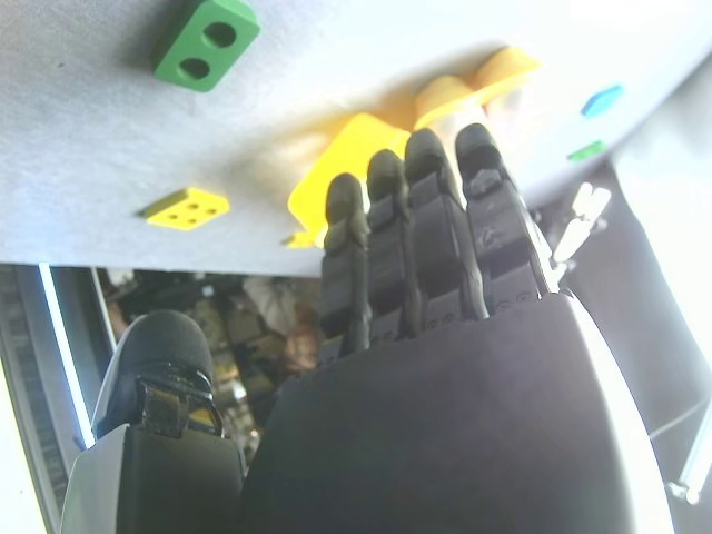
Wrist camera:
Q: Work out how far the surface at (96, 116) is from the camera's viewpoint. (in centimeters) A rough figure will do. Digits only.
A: 17
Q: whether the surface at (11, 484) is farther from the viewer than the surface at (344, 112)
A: yes
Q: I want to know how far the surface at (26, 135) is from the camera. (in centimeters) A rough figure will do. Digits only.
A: 16
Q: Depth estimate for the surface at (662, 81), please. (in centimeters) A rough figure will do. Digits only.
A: 39
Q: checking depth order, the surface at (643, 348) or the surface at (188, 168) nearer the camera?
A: surface at (188, 168)
